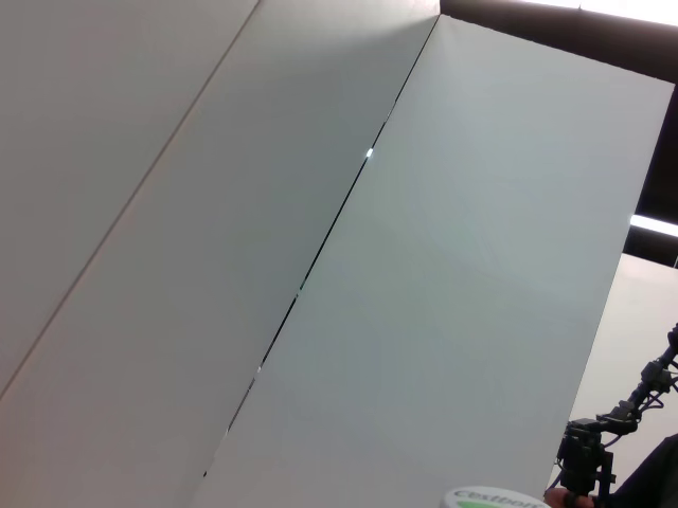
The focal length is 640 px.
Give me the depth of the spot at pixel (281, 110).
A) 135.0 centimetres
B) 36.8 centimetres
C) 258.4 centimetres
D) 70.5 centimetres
D) 70.5 centimetres

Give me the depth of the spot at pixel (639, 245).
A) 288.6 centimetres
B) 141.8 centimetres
A) 288.6 centimetres

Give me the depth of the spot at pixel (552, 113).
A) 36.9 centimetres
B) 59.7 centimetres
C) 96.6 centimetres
C) 96.6 centimetres

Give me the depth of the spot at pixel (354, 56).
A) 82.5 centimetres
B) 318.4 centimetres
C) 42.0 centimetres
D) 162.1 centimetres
A) 82.5 centimetres

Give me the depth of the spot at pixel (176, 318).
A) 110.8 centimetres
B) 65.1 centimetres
B) 65.1 centimetres

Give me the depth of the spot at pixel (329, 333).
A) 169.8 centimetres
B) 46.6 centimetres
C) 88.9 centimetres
C) 88.9 centimetres

